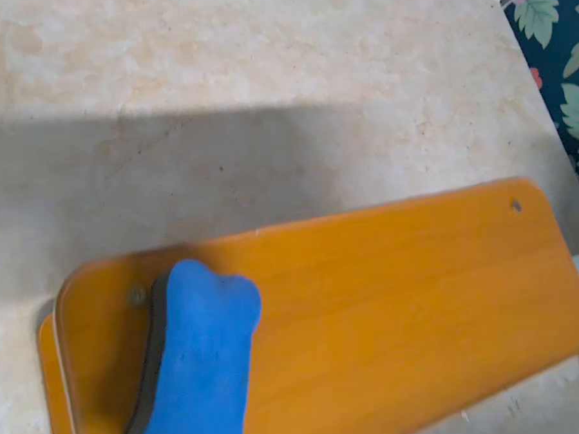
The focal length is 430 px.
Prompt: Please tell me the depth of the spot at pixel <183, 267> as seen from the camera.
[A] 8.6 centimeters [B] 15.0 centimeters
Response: B

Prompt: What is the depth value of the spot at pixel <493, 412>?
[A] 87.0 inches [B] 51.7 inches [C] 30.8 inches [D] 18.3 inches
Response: D

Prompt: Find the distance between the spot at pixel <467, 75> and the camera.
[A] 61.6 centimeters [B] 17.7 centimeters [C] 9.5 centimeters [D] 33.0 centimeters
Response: A

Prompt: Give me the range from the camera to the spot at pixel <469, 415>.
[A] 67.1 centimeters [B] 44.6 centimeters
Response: B

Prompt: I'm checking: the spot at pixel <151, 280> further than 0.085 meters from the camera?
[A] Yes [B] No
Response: A

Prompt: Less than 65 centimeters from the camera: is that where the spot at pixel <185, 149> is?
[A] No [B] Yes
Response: B

